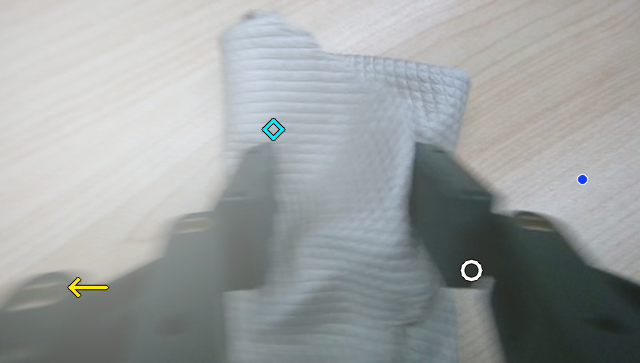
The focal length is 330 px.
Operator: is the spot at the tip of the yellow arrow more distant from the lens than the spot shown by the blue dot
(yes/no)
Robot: no
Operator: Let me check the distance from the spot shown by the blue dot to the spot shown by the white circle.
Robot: A string stretched from the spot shown by the blue dot to the spot shown by the white circle would measure 6.4 cm.
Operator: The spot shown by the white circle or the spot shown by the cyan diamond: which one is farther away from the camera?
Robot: Seen from the camera, of the spot shown by the white circle and the spot shown by the cyan diamond the further one is the spot shown by the cyan diamond.
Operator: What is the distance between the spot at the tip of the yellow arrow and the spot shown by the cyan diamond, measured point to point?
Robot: In the real scene, the spot at the tip of the yellow arrow and the spot shown by the cyan diamond are separated by 6.7 cm, point to point.
